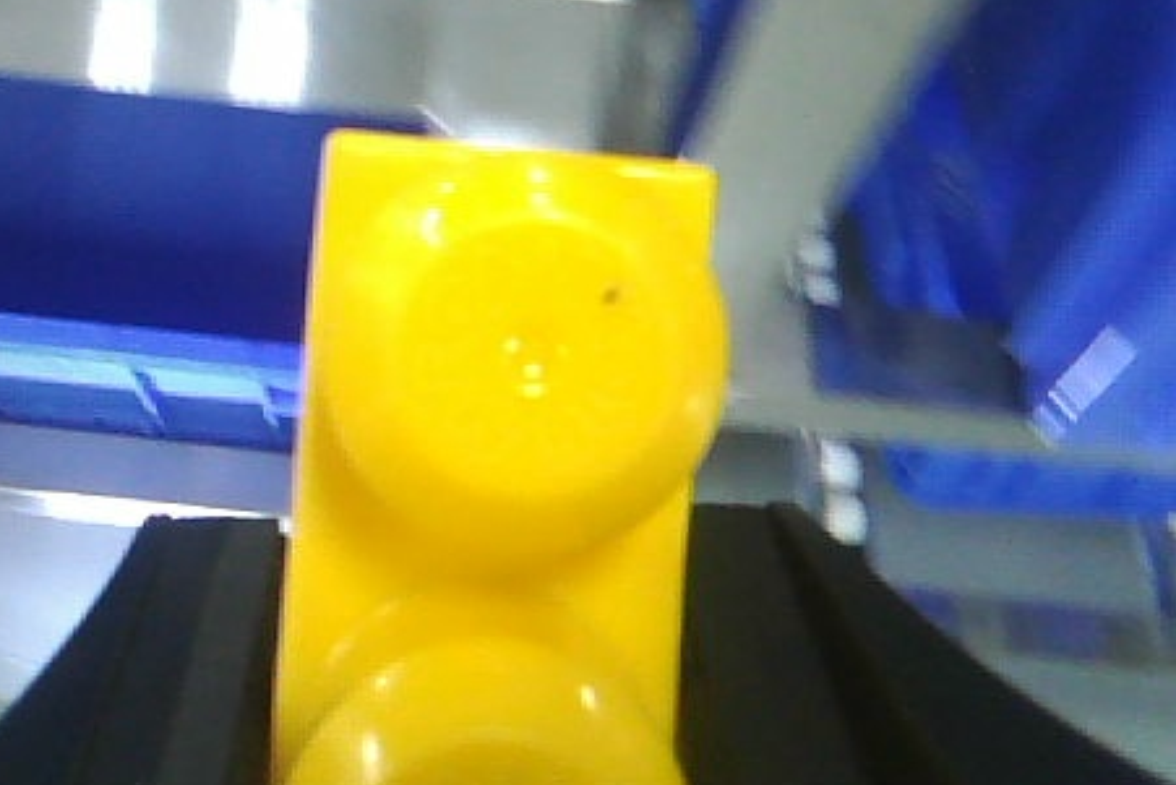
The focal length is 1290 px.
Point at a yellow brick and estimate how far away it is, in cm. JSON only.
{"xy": [509, 462], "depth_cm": 8.6}
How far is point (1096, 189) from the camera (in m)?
0.405
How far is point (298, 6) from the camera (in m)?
0.300
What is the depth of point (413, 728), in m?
0.085
